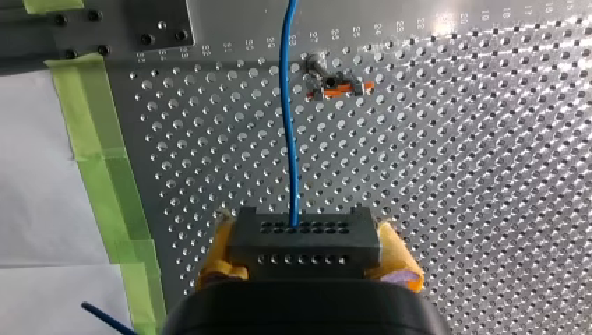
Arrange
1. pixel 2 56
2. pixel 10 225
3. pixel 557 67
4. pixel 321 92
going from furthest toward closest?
pixel 10 225, pixel 557 67, pixel 2 56, pixel 321 92

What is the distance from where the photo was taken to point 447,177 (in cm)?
44.4

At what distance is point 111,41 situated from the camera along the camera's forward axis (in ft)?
1.251

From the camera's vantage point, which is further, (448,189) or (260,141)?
(448,189)

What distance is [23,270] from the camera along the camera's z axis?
0.460m

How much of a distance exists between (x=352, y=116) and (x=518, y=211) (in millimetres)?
217

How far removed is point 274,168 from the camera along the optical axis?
1.412ft

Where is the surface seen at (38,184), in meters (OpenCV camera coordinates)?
(-0.261, 0.006, 0.424)

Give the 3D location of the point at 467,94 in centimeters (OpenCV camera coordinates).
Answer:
(16.6, -8.4, 41.5)

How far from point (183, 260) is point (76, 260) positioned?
0.114m

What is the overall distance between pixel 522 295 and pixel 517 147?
18.7cm

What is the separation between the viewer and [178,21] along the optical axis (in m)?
0.375

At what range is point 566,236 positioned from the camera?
478mm

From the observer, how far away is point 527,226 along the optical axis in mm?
469

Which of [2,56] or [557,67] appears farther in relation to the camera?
[557,67]

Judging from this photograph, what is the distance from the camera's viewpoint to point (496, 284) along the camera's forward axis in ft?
1.619

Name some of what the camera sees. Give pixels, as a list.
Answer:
- connector (303,242)
- blue cable (288,105)

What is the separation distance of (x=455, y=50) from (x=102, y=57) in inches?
12.91
